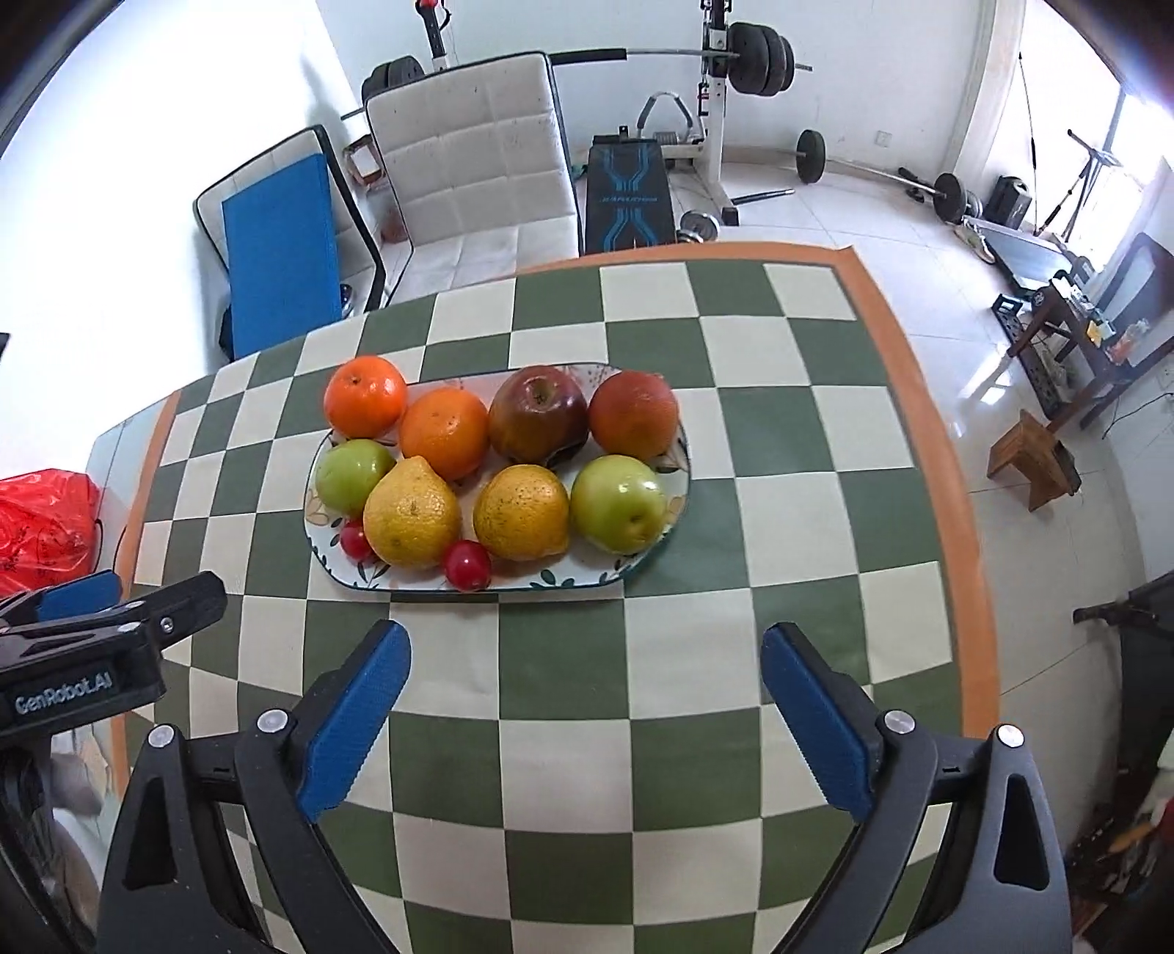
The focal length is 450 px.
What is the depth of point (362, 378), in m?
0.277
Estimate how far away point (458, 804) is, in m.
0.235
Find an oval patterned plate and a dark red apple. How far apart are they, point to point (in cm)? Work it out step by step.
Oval patterned plate: pixel (514, 580), depth ≈ 26.3 cm
Dark red apple: pixel (538, 413), depth ≈ 26.0 cm
Difference in the image plane ≈ 9.9 cm
Depth difference = 26.3 - 26.0 = 0.3 cm
Straight-line distance = √(difference in the image plane² + depth difference²) = √(9.9² + 0.3²) = 9.9 cm
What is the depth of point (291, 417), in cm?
36.9
